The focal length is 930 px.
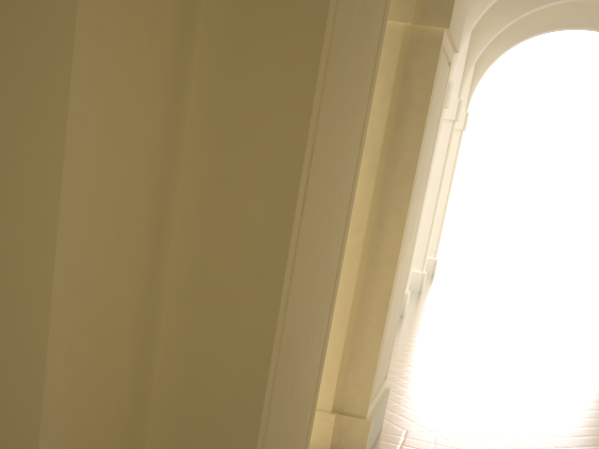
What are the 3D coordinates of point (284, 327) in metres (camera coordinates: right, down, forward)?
(-0.06, 0.39, 3.67)

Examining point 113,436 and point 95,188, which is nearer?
point 95,188

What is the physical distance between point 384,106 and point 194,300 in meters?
4.52

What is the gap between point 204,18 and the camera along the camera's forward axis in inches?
139

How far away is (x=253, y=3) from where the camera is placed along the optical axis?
3484 millimetres

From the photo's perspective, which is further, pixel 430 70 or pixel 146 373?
pixel 430 70

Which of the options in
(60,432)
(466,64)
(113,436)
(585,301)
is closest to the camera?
(60,432)

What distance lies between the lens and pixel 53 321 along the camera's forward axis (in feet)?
8.68

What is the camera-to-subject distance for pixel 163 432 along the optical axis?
3.62 meters

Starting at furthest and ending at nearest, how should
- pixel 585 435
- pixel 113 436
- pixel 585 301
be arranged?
1. pixel 585 301
2. pixel 585 435
3. pixel 113 436

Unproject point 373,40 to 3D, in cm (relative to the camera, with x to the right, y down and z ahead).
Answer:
(32, -79, 451)

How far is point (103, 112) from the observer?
281 cm

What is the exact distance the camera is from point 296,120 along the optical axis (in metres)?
3.47

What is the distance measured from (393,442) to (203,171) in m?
5.98

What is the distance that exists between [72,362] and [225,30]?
135 cm

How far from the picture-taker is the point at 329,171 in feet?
13.2

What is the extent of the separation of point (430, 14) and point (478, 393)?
550 cm

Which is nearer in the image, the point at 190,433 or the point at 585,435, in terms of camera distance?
the point at 190,433

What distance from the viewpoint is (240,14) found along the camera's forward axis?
11.5 feet

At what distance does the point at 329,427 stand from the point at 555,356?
27.3 feet

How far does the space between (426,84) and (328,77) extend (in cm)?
433

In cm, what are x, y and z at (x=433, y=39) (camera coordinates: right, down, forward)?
(101, -137, 781)

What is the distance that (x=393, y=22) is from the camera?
25.5 feet
